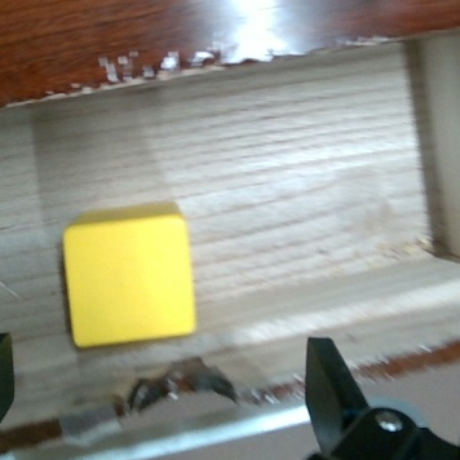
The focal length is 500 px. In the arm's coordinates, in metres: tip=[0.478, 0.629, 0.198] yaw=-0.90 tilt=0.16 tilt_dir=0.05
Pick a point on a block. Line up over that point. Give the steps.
Block: at (128, 275)
Going straight down, the gripper lands at: (161, 318)
Gap right in the image: about -0.013 m
Gap up in the image: about 0.016 m
Image right, in the arm's axes = (cos(yaw), sin(yaw)) = (cos(-0.90), sin(-0.90)) = (0.622, -0.783)
Image up, in the arm's axes = (-sin(yaw), cos(yaw)) = (0.783, 0.622)
Move = gap right * image right + gap up * image up = -0.013 * (0.622, -0.783) + 0.016 * (0.783, 0.622) = (0.004, 0.020) m
Target = tip + move = (0.478, 0.629) + (0.004, 0.020) = (0.482, 0.649) m
Distance to move = sqrt(0.004^2 + 0.020^2) = 0.02040 m
Already lined up (within 0.02 m)? 0.02040 >= 0.02, so no
